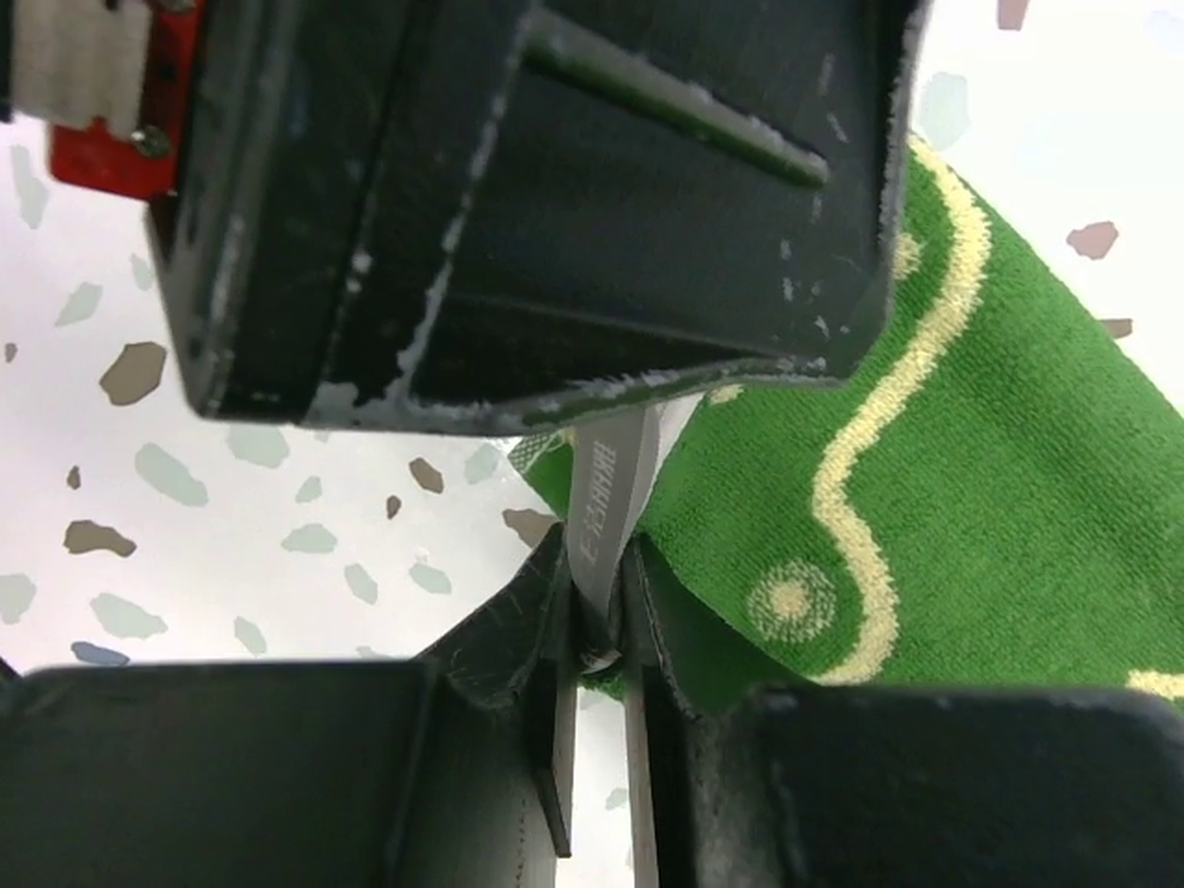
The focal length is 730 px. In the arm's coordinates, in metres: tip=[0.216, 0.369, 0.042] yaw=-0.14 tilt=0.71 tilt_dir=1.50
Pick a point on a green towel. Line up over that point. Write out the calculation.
Green towel: at (959, 517)
Where the gripper would land: (599, 542)
Offset right in the image ≈ 0.077 m
Offset up in the image ≈ 0.004 m
Image right, in the arm's axes = (cos(yaw), sin(yaw)) = (cos(-0.14), sin(-0.14)) = (0.990, -0.140)
Image up, in the arm's axes = (-sin(yaw), cos(yaw)) = (0.140, 0.990)
Move = offset right × image right + offset up × image up = 0.077 × (0.990, -0.140) + 0.004 × (0.140, 0.990) = (0.077, -0.007) m
Target = tip + move = (0.216, 0.369) + (0.077, -0.007) = (0.293, 0.362) m
Length of the move = √(0.077² + (-0.007)²) = 0.077 m
Lined up before the move (within 0.02 m)? 0.077 ≥ 0.02, so no
